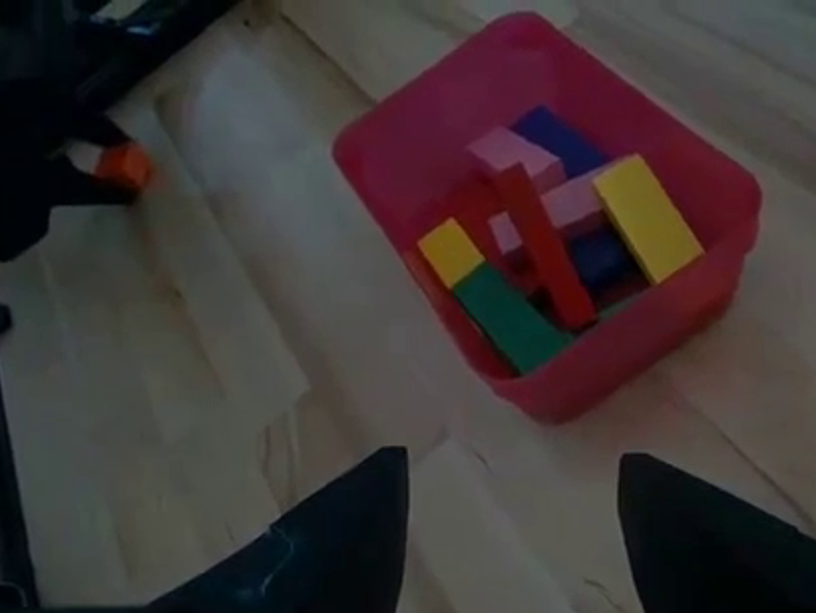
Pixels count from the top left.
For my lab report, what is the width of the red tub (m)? Around 0.142 meters across.
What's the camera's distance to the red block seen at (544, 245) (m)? I'd estimate 0.284 meters.
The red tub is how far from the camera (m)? The depth is 0.347 meters.
